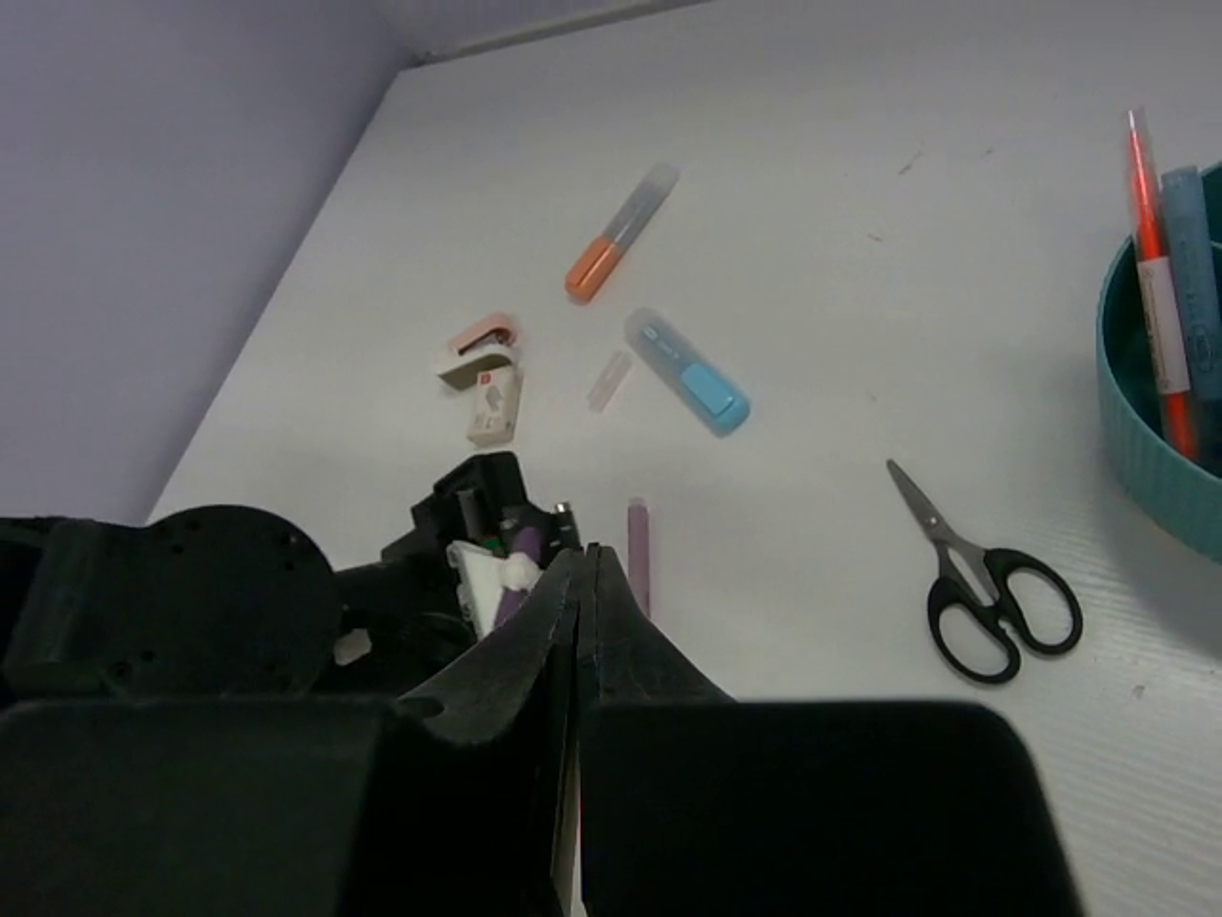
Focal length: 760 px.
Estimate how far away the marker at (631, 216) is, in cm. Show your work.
Physical size ≈ 12.2 cm
Edges: (572, 295), (670, 165)
Size in pixels = √((670 − 572)² + (295 − 165)²) = 163 px
Depth = focal length × physical size / size in pixels = 760 × 12.2 / 163 = 56.9 cm
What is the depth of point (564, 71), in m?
0.686
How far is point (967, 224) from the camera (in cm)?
41.0
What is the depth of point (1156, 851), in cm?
27.0
